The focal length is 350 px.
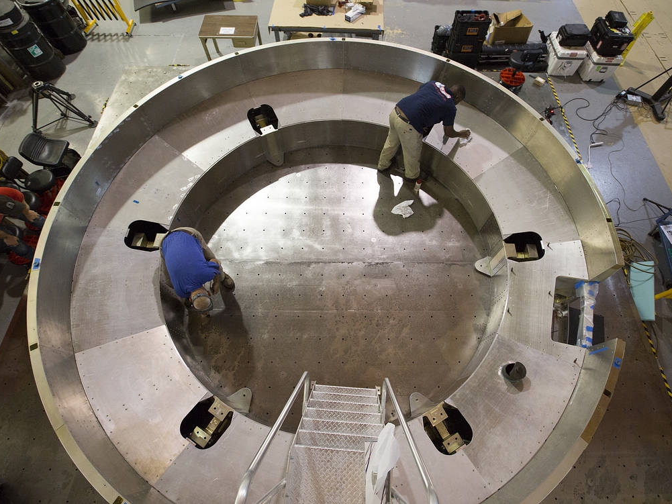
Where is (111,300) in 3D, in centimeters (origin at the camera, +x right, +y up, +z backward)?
(-247, -54, -378)

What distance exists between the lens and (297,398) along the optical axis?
13.4 feet

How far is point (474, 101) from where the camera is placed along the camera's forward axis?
5244mm

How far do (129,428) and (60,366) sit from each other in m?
0.91

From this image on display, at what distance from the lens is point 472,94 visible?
518cm

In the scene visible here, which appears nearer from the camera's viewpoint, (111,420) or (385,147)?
(111,420)

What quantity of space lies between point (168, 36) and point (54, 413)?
7748 mm

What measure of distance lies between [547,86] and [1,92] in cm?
1042

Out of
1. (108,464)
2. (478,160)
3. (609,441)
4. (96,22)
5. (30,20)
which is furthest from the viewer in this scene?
(96,22)

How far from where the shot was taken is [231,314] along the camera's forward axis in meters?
4.47

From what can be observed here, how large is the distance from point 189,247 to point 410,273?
2844 mm

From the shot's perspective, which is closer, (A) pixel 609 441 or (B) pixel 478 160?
(A) pixel 609 441

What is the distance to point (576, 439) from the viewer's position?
10.1 feet

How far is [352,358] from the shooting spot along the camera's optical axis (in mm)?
4276

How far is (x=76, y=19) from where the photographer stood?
748 centimetres

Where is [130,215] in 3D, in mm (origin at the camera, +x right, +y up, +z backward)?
(-2547, 449, -4251)

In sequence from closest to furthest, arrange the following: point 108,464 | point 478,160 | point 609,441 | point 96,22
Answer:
point 108,464
point 609,441
point 478,160
point 96,22

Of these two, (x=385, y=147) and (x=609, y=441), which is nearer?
(x=609, y=441)

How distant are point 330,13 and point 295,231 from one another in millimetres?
4502

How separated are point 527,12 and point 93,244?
33.1 ft

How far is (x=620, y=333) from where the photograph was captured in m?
4.40

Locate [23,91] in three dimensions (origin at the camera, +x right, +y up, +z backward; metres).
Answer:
(-6.03, 3.09, -6.59)

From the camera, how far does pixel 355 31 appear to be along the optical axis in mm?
6376
